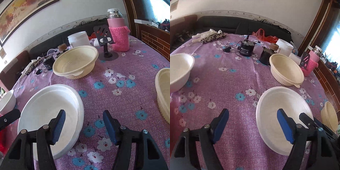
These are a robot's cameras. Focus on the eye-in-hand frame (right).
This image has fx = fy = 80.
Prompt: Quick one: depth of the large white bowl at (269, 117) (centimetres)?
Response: It's roughly 17 centimetres from the lens.

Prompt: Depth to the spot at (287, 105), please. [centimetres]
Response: I'd estimate 20 centimetres.

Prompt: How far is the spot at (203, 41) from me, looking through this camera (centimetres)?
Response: 31 centimetres, roughly.

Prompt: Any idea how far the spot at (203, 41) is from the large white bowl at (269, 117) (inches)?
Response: Best guess: 18 inches.

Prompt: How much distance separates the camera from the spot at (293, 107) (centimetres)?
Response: Looks like 20 centimetres.

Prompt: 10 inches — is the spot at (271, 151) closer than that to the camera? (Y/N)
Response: Y

